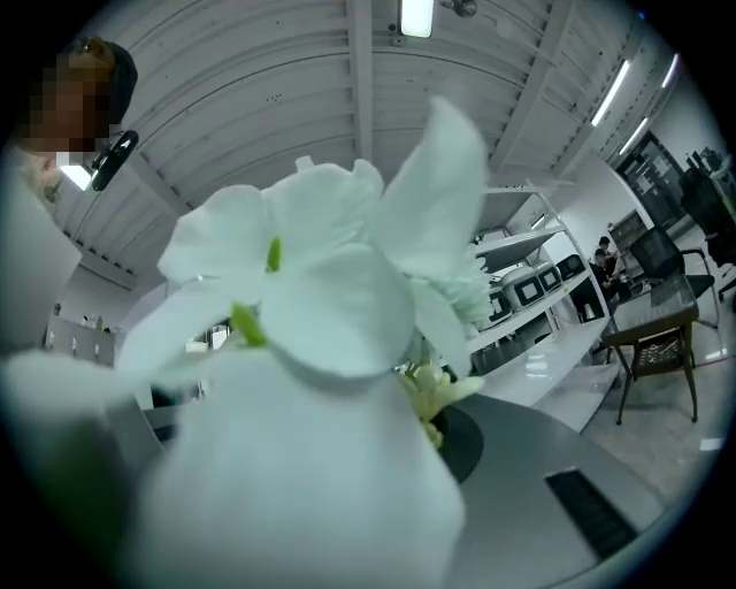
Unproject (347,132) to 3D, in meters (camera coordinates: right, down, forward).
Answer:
(-0.189, -1.468, 1.274)

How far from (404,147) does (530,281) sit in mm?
1754

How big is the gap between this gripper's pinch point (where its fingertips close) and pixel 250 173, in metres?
2.02

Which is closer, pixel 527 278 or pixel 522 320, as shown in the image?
pixel 522 320

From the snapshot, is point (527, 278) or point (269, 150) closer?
point (527, 278)

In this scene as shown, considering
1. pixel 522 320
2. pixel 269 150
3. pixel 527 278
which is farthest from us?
pixel 269 150

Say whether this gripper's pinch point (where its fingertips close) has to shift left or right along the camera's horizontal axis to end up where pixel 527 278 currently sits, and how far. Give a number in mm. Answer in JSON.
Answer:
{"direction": "right", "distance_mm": 1054}

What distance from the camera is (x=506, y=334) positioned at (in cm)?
67.8

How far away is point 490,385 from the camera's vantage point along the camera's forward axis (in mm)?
929

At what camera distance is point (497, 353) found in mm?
2858

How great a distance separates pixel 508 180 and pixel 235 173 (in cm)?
363.6

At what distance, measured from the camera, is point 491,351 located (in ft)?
9.89

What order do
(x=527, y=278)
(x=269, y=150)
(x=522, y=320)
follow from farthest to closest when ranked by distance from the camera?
(x=269, y=150) > (x=527, y=278) > (x=522, y=320)

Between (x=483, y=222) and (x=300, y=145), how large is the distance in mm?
1854

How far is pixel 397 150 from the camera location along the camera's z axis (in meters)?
1.55

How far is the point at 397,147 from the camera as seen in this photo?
5.014 ft

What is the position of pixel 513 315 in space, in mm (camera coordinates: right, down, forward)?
(843, 142, 835)

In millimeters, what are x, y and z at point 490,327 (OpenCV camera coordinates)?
(630, 185, 781)

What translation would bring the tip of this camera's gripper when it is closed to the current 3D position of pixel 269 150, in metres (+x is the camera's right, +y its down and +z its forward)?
(-0.876, -1.319, 1.070)

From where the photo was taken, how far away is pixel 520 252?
3.733ft

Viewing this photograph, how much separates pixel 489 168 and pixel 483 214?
4.938 ft

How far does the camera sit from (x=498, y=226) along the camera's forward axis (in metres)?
1.57

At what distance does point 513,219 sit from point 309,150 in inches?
92.02

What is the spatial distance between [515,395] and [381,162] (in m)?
2.30

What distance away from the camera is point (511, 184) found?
2.10 meters

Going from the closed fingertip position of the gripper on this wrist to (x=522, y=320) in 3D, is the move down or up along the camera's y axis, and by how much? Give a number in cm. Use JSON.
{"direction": "down", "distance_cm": 9.1}

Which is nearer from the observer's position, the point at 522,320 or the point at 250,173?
the point at 522,320
